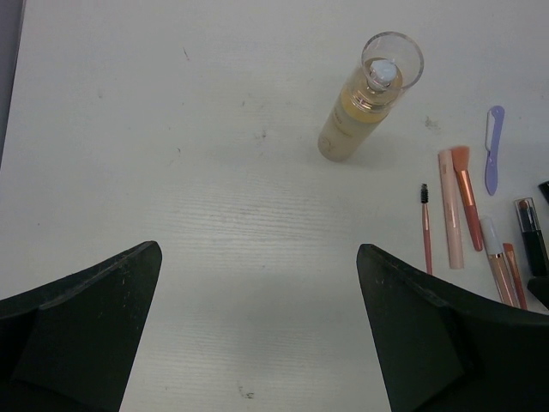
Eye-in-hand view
Turn this picture through a full turn: is the pale pink tube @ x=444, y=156 then on the left or right of it? Right.
If the gripper slid straight sideways into the pale pink tube, which side of the pale pink tube, as the camera sees it, would take the hit, right or left? Left.
Plotting raw top-origin pixel (x, y) centers on a standard y-up chart, which point sits nearer the chart's bottom, the pale pink tube or the beige-liquid bottle @ x=389, y=68? The beige-liquid bottle.
